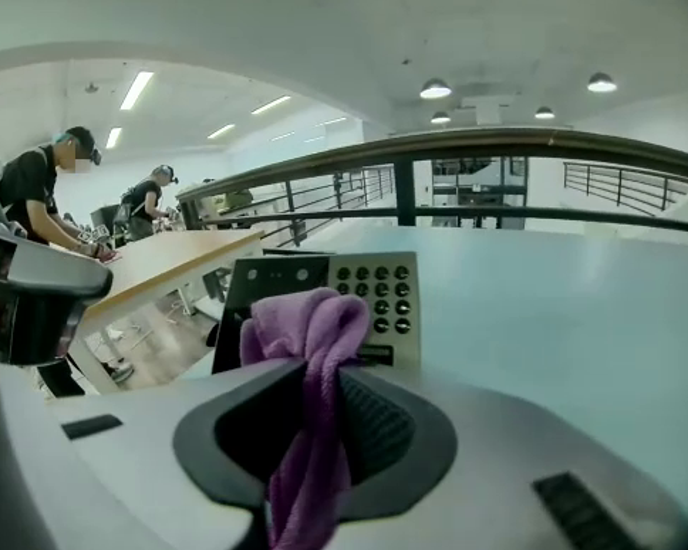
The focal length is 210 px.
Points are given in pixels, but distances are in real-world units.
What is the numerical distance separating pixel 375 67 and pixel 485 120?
3.368m

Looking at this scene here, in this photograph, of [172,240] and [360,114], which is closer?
[172,240]

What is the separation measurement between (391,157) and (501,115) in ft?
20.627

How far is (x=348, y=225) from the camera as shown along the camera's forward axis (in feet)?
11.658

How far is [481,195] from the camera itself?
5.951 metres

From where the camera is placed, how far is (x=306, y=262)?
0.160 m

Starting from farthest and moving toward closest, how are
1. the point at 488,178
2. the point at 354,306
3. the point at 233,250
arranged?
the point at 488,178, the point at 233,250, the point at 354,306

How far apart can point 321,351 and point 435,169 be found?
8058 mm

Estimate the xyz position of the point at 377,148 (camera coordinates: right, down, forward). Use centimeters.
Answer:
(10.9, -38.3, 58.8)

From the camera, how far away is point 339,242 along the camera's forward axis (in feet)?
10.056

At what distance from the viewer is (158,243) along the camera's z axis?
2.990ft

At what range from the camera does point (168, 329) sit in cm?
148.0

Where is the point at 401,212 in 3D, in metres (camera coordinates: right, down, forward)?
(0.194, -0.205, 0.688)

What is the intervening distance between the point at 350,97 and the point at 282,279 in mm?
4263

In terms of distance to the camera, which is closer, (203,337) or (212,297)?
(203,337)

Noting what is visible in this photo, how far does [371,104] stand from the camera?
3718 mm

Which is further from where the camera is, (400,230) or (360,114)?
(360,114)

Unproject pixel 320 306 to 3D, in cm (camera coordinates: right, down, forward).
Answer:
(-1.2, 1.6, 11.1)

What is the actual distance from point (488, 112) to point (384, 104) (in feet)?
9.021

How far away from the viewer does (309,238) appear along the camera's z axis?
120.98 inches

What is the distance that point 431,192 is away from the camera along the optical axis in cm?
672.6

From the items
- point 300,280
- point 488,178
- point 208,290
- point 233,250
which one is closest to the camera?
point 300,280

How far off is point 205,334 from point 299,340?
1.700m
